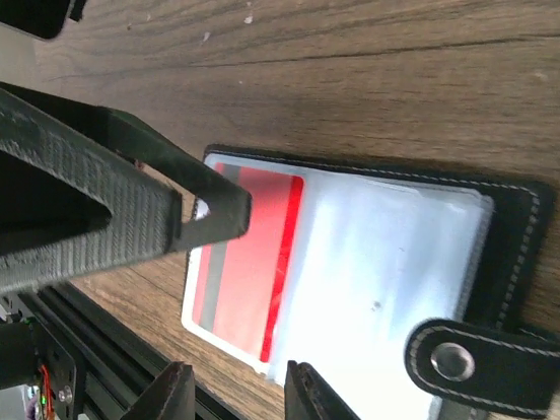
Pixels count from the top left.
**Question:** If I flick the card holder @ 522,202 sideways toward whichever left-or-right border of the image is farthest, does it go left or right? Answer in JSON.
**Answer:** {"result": "left"}

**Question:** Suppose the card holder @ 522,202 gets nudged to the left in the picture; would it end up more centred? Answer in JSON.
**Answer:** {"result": "yes"}

